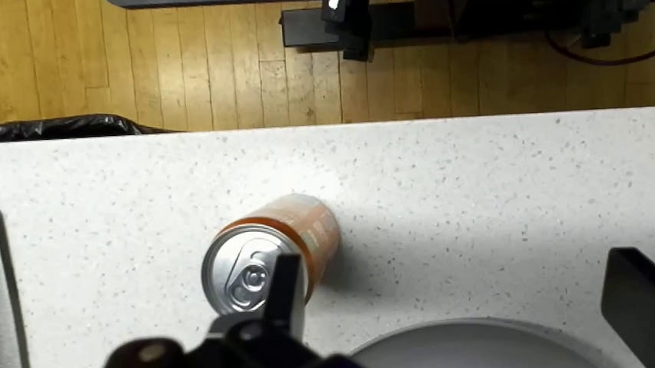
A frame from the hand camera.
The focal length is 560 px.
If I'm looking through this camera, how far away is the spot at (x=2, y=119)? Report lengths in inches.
53.6 in
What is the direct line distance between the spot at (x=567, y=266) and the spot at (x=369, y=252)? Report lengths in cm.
12.6 cm
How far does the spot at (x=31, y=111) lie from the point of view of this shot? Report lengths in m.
1.347 m
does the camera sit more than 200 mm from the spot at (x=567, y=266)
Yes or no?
yes
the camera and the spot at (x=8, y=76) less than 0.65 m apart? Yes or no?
no
